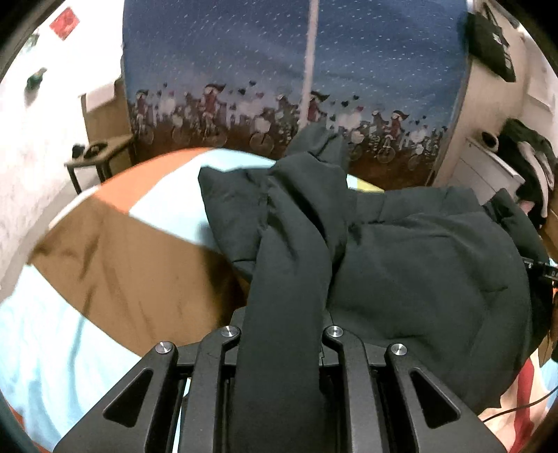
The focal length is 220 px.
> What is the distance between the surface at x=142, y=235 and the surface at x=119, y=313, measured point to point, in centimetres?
About 9.8 cm, straight-line.
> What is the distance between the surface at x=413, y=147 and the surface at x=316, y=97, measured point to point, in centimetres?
About 52.2 cm, straight-line.
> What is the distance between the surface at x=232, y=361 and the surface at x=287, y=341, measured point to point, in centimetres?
About 2.2 cm, straight-line.
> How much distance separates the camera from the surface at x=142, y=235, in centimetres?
About 22.2 cm from the camera.
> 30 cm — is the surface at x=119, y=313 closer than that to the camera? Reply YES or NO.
YES
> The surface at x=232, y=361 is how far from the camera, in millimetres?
Its depth is about 66 mm.
